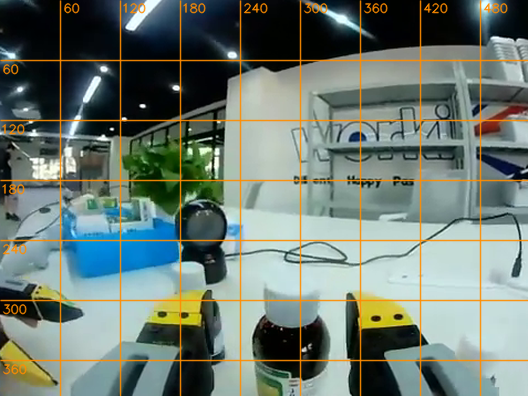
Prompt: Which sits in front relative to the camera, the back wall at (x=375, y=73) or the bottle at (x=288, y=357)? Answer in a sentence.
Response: The closer one is the bottle.

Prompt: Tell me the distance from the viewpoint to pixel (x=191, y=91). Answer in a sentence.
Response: It's roughly 4.29 m from the lens.

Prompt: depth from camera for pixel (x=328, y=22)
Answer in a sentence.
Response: I'd estimate 2.11 m.

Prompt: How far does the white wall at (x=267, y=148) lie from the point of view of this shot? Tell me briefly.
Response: Close to 3.19 m.

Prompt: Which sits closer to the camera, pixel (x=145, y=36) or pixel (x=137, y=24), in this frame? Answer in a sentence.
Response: Pixel (x=137, y=24) is the nearer one.

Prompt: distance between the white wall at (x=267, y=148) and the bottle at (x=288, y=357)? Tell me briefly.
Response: About 3.18 m.

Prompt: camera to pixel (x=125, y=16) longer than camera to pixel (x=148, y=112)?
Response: nope

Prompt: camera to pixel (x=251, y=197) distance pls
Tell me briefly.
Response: Close to 2.33 m.

